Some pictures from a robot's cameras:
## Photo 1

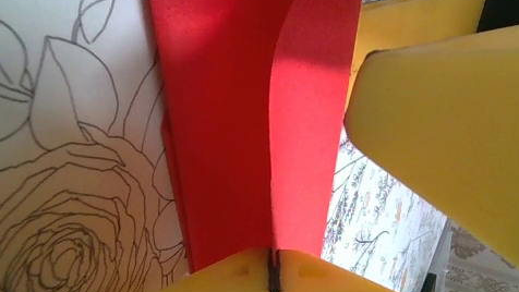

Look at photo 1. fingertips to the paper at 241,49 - 0.05 metres
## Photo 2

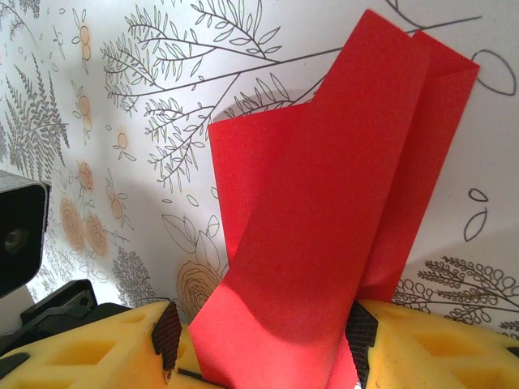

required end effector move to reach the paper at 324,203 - 0.01 metres right, then 0.04 metres up, then 0.00 metres forward
